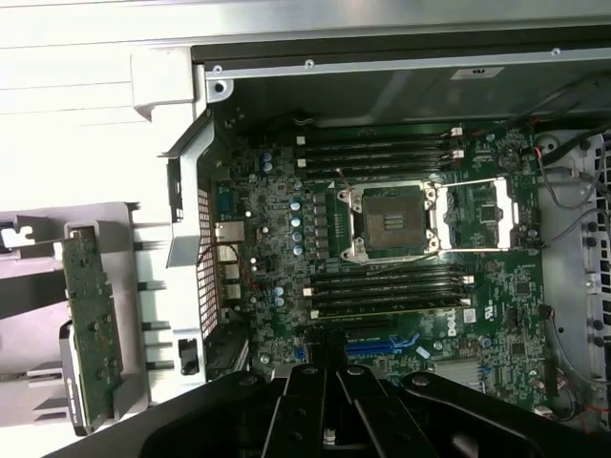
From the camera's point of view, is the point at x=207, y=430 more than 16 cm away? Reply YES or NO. NO
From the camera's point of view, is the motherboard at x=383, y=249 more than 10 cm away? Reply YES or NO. YES
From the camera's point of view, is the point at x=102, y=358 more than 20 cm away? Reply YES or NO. YES
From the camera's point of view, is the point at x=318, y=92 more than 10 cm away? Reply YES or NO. YES
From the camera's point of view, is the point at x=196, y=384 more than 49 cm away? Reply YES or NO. NO
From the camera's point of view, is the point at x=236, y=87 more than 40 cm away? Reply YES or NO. NO
